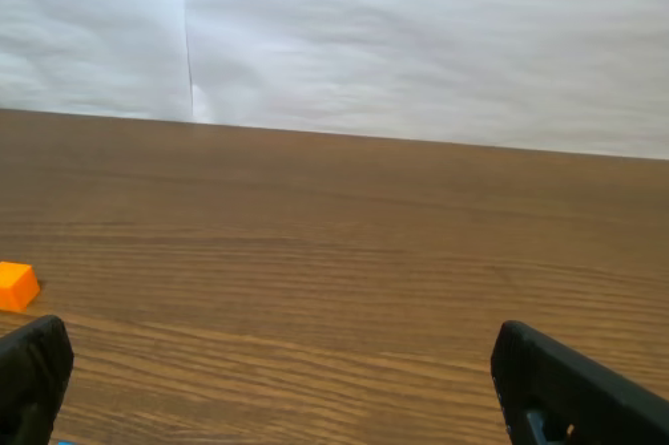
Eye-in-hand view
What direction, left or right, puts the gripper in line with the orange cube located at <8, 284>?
left
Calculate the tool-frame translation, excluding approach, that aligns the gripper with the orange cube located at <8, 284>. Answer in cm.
You'd move 20.5 cm to the left and 12.7 cm down.
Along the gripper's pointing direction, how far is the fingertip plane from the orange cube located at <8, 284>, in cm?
Close to 18.0 cm.
